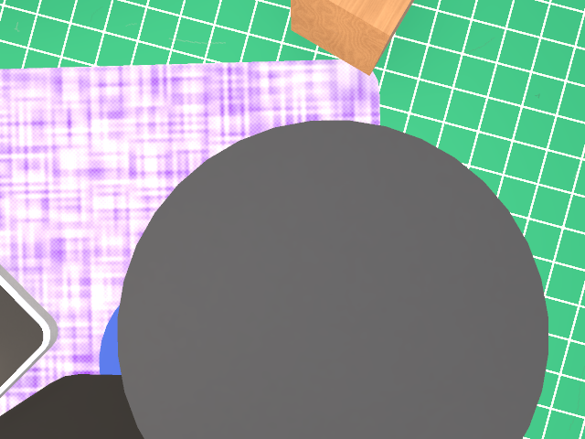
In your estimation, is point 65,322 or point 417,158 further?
point 65,322

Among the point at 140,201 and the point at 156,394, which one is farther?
the point at 140,201

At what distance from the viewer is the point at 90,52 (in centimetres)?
16.2

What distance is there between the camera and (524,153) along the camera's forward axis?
160mm

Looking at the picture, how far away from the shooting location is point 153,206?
16.2 cm

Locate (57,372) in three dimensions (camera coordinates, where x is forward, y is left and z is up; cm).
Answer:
(16.2, 11.3, -7.4)

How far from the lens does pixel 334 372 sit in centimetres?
2.3

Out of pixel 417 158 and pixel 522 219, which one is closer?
pixel 417 158

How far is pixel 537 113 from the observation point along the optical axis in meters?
0.160

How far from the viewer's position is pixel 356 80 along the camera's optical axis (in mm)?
161

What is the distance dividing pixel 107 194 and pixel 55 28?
84 millimetres

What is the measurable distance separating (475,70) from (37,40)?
21.1cm

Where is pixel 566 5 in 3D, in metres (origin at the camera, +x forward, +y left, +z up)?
(0.160, -0.130, 0.102)

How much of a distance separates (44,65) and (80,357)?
14.2 centimetres

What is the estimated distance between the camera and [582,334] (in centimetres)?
16.0

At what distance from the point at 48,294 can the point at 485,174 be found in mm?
217

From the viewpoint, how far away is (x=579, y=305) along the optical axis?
0.525 feet
